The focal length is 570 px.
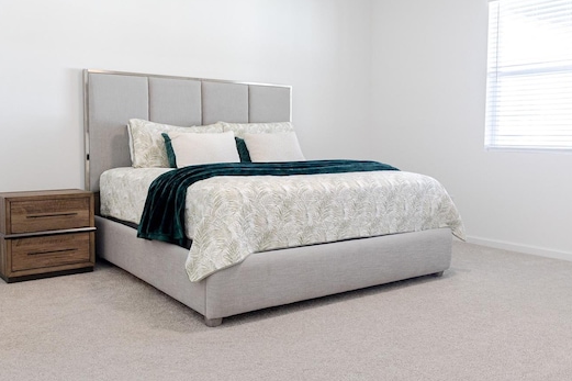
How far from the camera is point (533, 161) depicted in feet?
15.0

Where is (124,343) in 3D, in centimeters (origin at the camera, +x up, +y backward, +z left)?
(-69, -262, 73)

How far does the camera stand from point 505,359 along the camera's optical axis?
2.40m

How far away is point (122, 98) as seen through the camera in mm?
4416

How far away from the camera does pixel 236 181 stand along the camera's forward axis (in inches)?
118

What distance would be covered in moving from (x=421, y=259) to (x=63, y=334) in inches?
84.1

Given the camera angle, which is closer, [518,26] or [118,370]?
[118,370]

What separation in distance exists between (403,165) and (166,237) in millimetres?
3322

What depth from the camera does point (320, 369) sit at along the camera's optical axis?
231cm

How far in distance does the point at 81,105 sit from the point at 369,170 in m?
2.22

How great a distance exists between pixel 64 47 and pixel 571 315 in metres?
3.80

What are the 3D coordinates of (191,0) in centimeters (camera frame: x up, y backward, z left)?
(161, -479, 80)

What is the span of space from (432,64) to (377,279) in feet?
9.09

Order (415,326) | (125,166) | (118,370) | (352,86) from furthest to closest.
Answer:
(352,86) → (125,166) → (415,326) → (118,370)

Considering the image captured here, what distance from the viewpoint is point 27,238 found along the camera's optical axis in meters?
3.69

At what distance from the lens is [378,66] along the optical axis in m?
5.99

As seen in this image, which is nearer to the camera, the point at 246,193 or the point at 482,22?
the point at 246,193

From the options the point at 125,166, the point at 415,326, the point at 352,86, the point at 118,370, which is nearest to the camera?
the point at 118,370

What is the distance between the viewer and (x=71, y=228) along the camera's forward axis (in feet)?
12.6

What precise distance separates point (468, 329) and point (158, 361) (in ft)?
4.84

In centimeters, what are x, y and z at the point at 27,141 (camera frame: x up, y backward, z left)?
(35, -411, 183)

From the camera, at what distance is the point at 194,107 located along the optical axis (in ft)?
15.7

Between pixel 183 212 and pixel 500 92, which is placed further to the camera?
pixel 500 92
